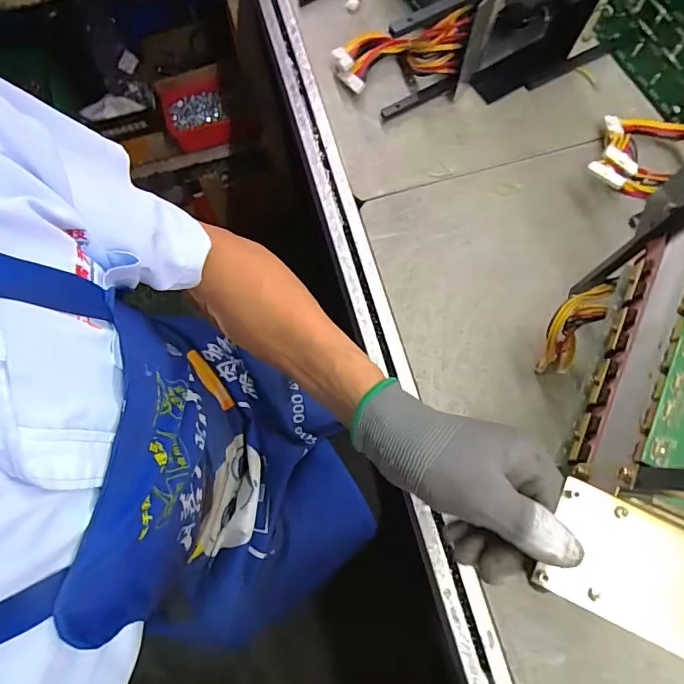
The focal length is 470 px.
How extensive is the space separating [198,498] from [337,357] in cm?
22.1

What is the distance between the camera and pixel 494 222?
21.56 inches

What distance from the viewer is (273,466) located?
0.541m

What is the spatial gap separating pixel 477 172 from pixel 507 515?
0.438 metres

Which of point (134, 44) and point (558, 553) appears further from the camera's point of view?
point (134, 44)

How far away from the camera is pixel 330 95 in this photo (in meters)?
0.591

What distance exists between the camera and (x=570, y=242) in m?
0.545

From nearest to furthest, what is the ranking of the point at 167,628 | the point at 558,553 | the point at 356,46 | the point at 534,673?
the point at 558,553
the point at 534,673
the point at 167,628
the point at 356,46

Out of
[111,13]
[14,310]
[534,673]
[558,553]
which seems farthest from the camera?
[111,13]

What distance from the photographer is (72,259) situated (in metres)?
0.265

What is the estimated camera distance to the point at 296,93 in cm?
58.5

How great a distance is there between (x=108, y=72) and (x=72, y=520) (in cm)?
103.6

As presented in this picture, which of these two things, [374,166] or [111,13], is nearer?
[374,166]

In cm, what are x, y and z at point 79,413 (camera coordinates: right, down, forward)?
(-13.3, 3.6, 23.8)

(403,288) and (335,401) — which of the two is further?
(403,288)

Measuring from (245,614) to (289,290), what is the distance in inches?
15.10

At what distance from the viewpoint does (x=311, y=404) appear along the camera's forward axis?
1.967ft

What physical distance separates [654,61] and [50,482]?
744 mm

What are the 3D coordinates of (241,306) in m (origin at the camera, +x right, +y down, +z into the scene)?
(-0.080, -0.029, 0.373)

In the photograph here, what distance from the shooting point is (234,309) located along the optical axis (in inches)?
14.91

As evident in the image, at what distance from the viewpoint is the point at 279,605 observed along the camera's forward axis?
1.786 ft

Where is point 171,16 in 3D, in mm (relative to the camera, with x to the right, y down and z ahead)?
(-343, -657, 946)

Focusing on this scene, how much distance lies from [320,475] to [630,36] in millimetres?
661
